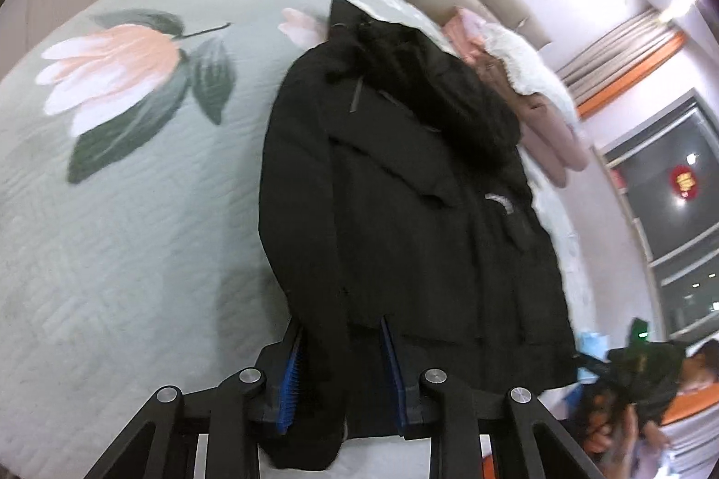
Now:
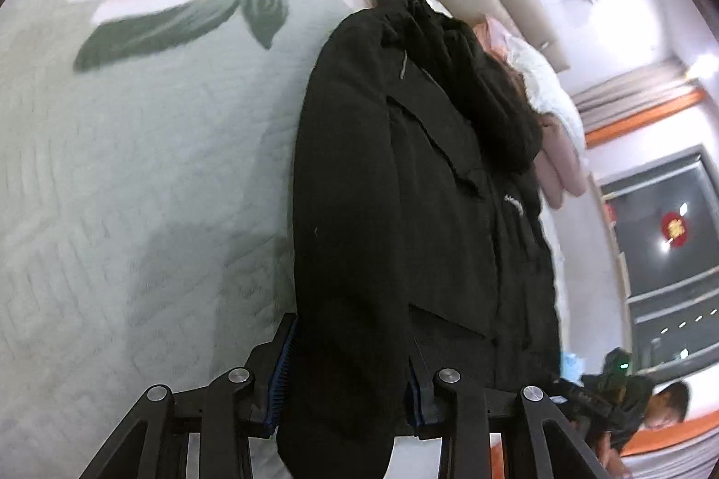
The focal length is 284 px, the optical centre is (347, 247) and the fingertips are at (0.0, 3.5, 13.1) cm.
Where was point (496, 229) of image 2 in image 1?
[473, 233]
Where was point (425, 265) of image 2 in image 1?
[381, 289]
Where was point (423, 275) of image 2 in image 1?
[380, 298]
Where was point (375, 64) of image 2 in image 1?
[317, 115]
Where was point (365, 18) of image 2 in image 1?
[308, 64]
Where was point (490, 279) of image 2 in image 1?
[466, 286]
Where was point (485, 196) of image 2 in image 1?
[456, 204]
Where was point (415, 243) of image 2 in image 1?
[369, 272]
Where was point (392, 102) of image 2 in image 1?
[340, 142]
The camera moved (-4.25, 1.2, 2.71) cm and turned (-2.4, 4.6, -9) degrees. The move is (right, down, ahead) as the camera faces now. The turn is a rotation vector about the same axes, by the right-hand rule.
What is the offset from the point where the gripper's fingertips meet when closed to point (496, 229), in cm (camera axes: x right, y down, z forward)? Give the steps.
Match in image 1: (473, 233)
Lens distortion: too large to triangulate
Depth ≈ 27.4 cm
Right of the camera ≈ 16.0 cm
Down from the camera ≈ -1.9 cm
From the fingertips = (right, down, depth) - fingertips = (16.0, -1.9, 27.4) - (0.0, 3.5, 13.1) = (16.0, -5.4, 14.3) cm
Between the fingers? no
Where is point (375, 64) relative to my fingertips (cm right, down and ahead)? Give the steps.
Match in image 1: (317, 115)
Lens distortion: too large to triangulate
Depth ≈ 15.1 cm
Right of the camera ≈ 1.7 cm
Down from the camera ≈ -11.5 cm
From the fingertips = (right, down, depth) - fingertips = (1.7, -11.5, 15.1) - (0.0, 3.5, 13.1) = (1.7, -15.0, 2.0) cm
Between the fingers? no
